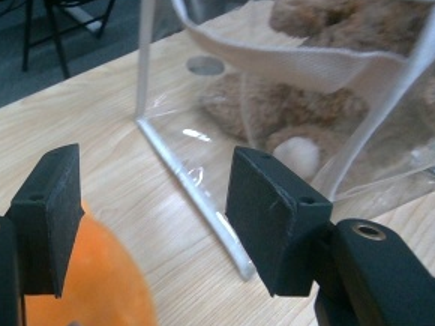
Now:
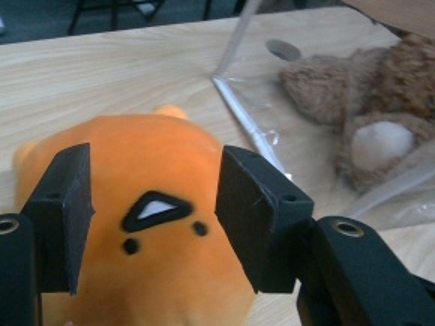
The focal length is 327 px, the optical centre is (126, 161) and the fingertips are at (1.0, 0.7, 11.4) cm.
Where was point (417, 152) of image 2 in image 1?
[324, 169]
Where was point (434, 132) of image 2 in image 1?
[336, 146]
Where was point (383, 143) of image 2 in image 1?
[295, 162]
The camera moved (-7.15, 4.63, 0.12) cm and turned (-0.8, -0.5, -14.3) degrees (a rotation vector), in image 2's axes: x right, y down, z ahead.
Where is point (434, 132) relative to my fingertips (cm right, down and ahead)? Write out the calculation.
In image 1: (336, 146)
Lens distortion: small
Without the rotation = (336, 146) rotated by (0.8, 0.5, 14.3) degrees = (338, 194)
Parallax in x = 338 - 434 = -96 px
Pixels from centre = 338 - 126 = 212 px
Depth = (focal length · move right - pixels from centre · move ahead) / parallax = (327 · (-7.15) - 212 · 0.12) / (-96) = (-2338.05 - 25.44) / (-96) = -2363.49 / (-96) = 24.6 cm
Right of the camera ≈ 23.4 cm
Down from the camera ≈ -2.2 cm
From the fingertips = (right, down, depth) - fingertips = (23.4, -2.2, 24.6) - (1.0, 0.7, 11.4) = (22.4, -2.9, 13.2) cm
If I closed now, would that point be between the fingertips? no
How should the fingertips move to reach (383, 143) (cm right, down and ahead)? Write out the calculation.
In image 1: (295, 162)
Lens distortion: small
Without the rotation = (295, 162) rotated by (0.8, 0.5, 14.3) degrees = (294, 200)
Parallax in x = 294 - 383 = -89 px
Pixels from centre = 294 - 126 = 168 px
Depth = (focal length · move right - pixels from centre · move ahead) / parallax = (327 · (-7.15) - 168 · 0.12) / (-89) = (-2338.05 - 20.16) / (-89) = -2358.21 / (-89) = 26.5 cm
Right of the camera ≈ 21.1 cm
Down from the camera ≈ -1.5 cm
From the fingertips = (right, down, depth) - fingertips = (21.1, -1.5, 26.5) - (1.0, 0.7, 11.4) = (20.1, -2.2, 15.1) cm
If I closed now, would that point be between the fingertips? no
